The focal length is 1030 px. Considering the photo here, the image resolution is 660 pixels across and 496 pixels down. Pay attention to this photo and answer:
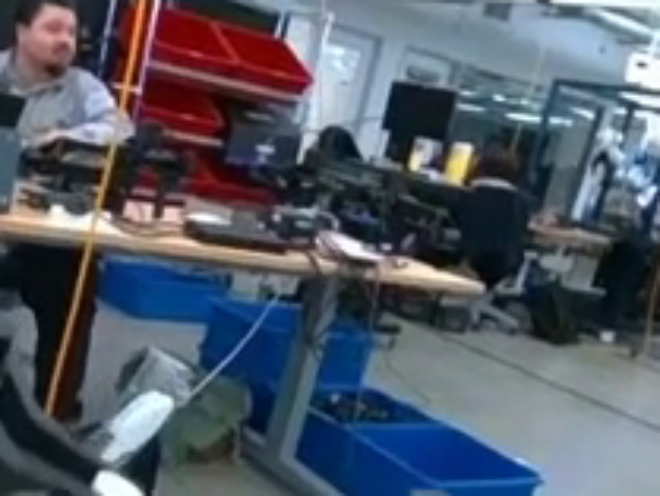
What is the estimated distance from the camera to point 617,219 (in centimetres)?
616.2

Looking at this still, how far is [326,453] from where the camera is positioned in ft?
10.691

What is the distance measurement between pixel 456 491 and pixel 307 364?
584mm

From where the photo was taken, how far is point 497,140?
6011 millimetres

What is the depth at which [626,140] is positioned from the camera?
614.5 cm

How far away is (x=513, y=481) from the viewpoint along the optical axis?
3.321 meters

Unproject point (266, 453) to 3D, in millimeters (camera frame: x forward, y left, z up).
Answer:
(3247, 205, -657)

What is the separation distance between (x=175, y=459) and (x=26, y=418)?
2.883 m

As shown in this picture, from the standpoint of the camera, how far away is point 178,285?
13.251 feet

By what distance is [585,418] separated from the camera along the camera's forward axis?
5.016 meters

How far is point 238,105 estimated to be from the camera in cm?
460.9

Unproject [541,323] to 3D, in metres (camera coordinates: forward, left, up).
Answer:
(6.273, -1.191, -0.458)

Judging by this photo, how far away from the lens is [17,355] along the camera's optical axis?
16.33 inches

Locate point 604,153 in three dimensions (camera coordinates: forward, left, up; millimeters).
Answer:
(6146, -1474, 503)
